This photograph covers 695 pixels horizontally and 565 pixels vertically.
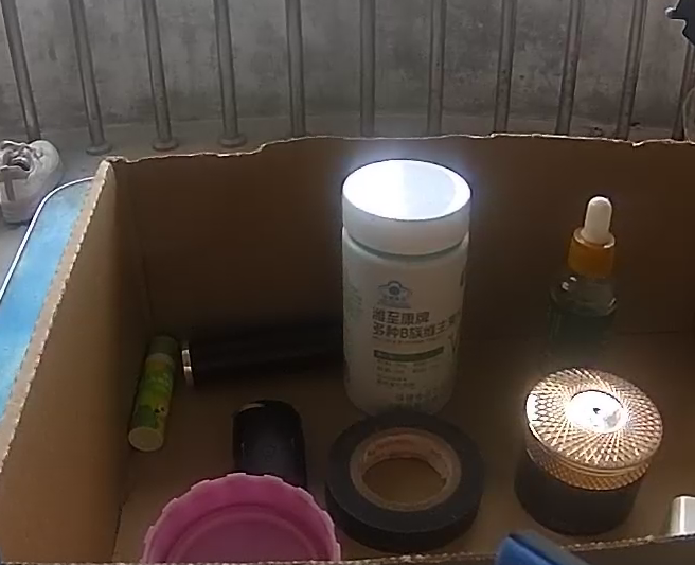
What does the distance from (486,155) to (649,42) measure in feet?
4.98

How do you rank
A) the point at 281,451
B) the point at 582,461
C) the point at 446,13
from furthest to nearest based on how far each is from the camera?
the point at 446,13, the point at 281,451, the point at 582,461

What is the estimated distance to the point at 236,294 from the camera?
1.255 ft

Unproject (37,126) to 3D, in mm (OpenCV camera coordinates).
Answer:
(-710, -374, 1715)

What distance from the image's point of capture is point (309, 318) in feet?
1.29

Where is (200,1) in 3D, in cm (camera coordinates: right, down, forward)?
(-29.6, -59.8, 157.8)

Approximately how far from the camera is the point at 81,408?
0.886 ft

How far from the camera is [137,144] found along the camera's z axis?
1740 millimetres

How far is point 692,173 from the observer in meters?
0.36

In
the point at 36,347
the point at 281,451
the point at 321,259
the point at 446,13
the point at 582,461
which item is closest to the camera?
the point at 36,347

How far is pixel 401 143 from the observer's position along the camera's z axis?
1.136 ft

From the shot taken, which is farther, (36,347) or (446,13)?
(446,13)

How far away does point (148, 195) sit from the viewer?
1.153 ft

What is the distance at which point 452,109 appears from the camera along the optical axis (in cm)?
174.4

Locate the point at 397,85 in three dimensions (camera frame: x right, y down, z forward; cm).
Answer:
(11.7, -43.5, 171.1)

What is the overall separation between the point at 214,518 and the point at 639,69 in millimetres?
1669

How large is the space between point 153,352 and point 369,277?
12.5cm

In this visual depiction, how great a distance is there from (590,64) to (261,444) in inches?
61.89

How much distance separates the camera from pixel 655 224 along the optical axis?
1.231 ft

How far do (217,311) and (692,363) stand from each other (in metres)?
0.25

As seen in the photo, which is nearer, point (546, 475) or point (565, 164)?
point (546, 475)

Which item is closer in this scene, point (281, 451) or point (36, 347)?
point (36, 347)

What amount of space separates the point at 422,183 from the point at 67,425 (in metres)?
0.17
